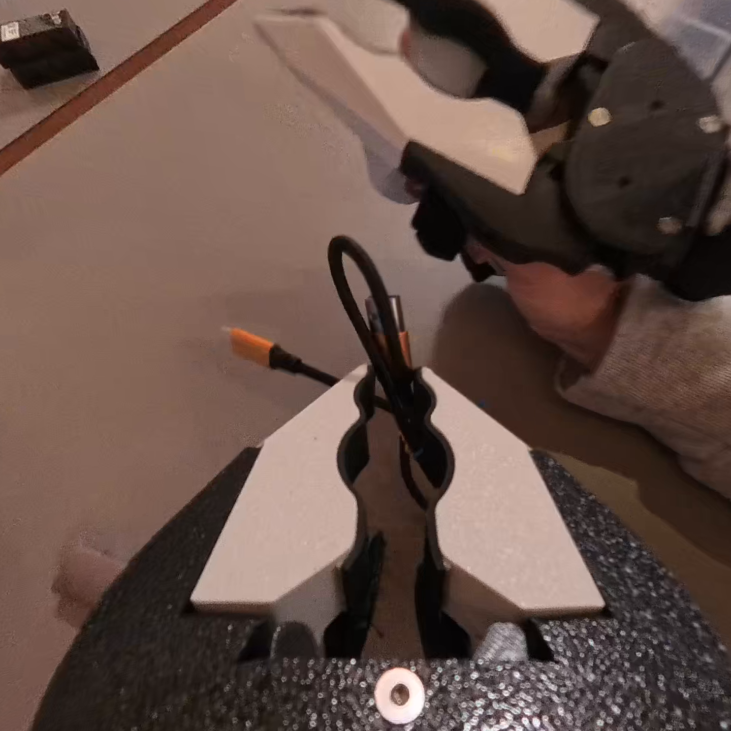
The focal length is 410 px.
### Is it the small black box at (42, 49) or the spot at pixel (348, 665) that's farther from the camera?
The small black box at (42, 49).

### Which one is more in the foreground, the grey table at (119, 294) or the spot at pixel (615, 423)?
The spot at pixel (615, 423).

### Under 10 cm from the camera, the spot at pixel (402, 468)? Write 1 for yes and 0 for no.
0

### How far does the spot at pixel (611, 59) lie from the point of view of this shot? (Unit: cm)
14.6 cm.

